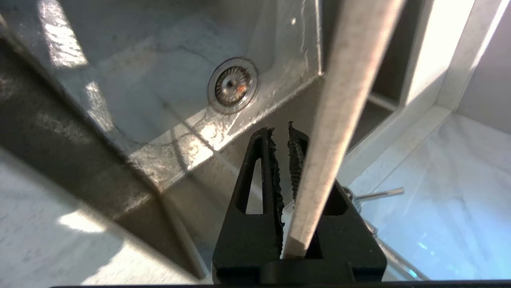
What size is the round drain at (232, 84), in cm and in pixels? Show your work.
True span ≈ 11.3 cm
Edges: (219, 111), (246, 59)
Span in pixels = √((246 - 219)² + (111 - 59)²) = 59 px
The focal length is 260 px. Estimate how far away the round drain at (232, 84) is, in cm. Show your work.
Distance from the camera = focal length × true span / span in pixels = 260 × 11.3 / 59 = 49.8 cm
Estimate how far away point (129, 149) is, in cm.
43.2
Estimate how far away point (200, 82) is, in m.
0.455
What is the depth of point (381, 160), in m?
0.565
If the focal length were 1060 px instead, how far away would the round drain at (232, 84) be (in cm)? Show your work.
Distance from the camera = focal length × true span / span in pixels = 1060 × 11.3 / 59 = 203.0 cm
